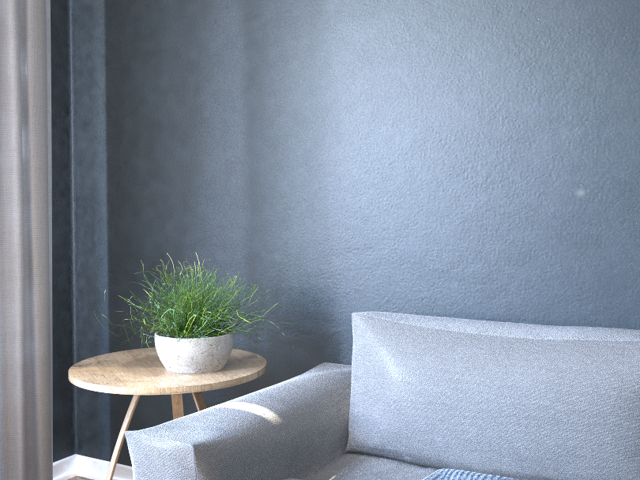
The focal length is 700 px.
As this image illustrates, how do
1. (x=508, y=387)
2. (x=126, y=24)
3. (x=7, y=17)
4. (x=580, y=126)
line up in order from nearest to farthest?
(x=508, y=387) < (x=580, y=126) < (x=7, y=17) < (x=126, y=24)

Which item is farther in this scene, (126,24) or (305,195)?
(126,24)

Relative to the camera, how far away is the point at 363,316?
6.31ft

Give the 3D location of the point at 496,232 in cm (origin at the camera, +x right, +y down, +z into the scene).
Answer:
(52, -2, 205)

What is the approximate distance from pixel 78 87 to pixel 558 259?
1.98m

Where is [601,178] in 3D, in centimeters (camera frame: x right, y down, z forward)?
(77, -17, 191)

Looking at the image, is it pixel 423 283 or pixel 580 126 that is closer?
pixel 580 126

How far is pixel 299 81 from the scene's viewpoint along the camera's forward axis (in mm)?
2345

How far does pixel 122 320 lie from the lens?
2.76m

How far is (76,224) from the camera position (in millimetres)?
2859

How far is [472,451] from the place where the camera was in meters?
1.69

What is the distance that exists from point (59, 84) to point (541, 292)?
2.01 meters

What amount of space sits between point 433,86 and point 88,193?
1.48 m

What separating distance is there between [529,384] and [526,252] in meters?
0.48

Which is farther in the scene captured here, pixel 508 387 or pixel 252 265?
pixel 252 265

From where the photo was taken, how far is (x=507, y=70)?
6.63 ft

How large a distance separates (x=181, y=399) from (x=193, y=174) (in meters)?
0.81

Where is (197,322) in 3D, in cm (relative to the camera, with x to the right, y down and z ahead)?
(-35, 24, 203)

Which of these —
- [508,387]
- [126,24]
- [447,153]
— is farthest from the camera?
[126,24]

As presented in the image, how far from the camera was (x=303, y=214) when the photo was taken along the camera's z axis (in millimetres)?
2355

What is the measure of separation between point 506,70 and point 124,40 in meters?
1.49

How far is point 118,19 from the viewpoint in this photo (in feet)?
8.91

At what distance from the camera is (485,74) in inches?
80.7
